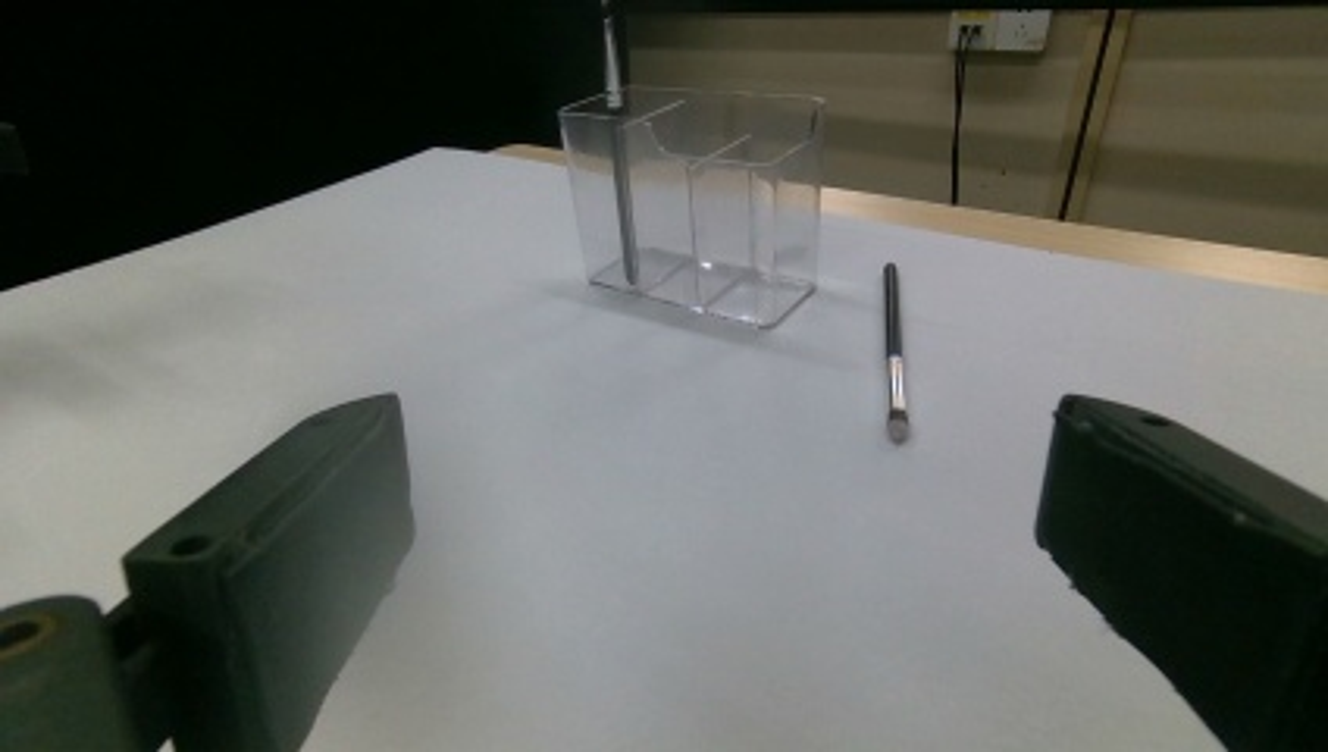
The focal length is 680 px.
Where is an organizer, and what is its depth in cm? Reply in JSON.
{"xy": [700, 205], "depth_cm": 32.7}
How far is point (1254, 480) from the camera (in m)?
0.062
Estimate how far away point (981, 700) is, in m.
0.178
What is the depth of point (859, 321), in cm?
34.5
